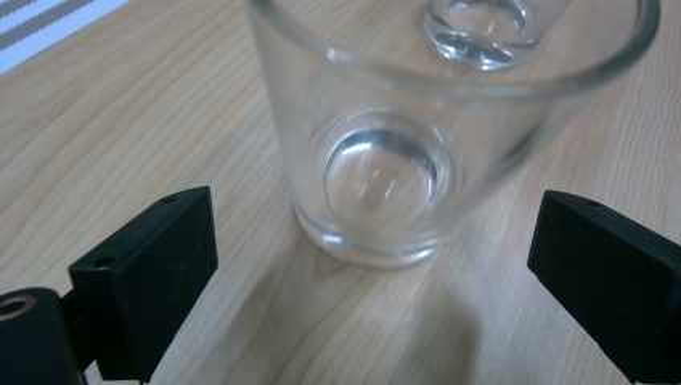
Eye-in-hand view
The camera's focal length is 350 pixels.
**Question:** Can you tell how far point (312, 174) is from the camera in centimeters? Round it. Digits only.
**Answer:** 14

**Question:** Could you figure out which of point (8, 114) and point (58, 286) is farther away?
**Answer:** point (8, 114)

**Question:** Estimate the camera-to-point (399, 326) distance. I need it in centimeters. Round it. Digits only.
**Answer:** 11

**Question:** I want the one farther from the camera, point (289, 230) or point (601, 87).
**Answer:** point (601, 87)

